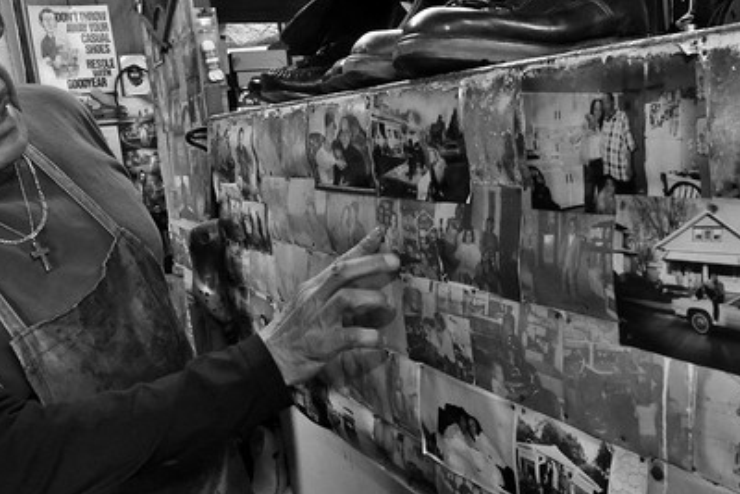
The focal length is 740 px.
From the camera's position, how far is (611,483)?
0.63 metres

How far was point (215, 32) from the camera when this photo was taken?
6.41 ft

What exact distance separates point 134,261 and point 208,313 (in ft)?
1.62

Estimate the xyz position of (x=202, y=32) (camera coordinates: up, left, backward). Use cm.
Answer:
(54, 43, -195)

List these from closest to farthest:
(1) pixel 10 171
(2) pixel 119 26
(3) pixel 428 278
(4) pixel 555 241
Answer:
(4) pixel 555 241 < (3) pixel 428 278 < (1) pixel 10 171 < (2) pixel 119 26

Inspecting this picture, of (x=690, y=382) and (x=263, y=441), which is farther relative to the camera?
(x=263, y=441)

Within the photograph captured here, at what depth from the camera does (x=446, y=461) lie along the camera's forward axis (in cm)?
89

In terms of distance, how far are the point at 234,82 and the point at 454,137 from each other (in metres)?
1.34

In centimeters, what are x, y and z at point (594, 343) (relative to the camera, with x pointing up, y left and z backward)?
(-8, -19, -61)

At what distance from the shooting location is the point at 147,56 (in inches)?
117

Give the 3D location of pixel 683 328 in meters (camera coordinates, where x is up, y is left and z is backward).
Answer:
(-0.06, -0.23, -0.53)

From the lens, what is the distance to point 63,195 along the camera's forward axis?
4.21ft

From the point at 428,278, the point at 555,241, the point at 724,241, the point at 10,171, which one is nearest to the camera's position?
the point at 724,241

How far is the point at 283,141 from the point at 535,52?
0.47 meters

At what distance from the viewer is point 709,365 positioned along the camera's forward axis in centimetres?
51

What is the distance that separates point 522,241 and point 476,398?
213 millimetres

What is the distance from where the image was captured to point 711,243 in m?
0.50

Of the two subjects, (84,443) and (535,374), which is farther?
(84,443)

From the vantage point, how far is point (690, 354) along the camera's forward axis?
0.52 metres

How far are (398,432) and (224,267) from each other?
2.40 ft

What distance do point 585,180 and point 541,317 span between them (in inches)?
5.8

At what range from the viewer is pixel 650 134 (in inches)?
20.8
